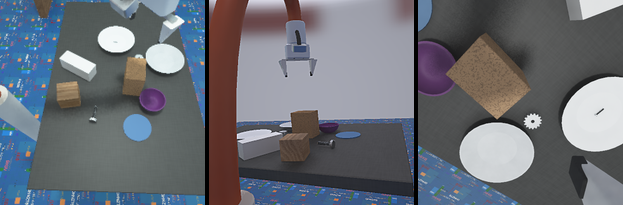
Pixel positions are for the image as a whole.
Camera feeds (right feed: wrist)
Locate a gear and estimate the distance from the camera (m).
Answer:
[531, 118], 0.338 m

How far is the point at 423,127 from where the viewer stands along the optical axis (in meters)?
0.334

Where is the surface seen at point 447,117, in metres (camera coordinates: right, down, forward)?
(-0.138, 0.027, 0.330)

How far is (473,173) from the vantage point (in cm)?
36.3

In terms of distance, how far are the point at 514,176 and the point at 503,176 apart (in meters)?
0.024

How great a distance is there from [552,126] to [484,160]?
154 mm

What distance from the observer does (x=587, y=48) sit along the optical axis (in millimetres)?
307

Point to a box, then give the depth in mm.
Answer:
[489,76], 213 mm

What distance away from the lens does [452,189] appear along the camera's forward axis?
1431 mm

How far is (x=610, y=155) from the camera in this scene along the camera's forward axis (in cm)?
40.3

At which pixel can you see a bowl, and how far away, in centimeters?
(427,67), 28.8 centimeters

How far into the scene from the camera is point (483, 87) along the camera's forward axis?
0.217 m

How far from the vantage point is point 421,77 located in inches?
11.34

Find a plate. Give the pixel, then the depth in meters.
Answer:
(496, 152), 0.368 meters

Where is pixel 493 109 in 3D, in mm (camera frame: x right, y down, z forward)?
(-35, 8, 230)

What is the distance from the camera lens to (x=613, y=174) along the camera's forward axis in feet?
1.398

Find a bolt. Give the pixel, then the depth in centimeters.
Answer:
(599, 112), 34.9 centimeters
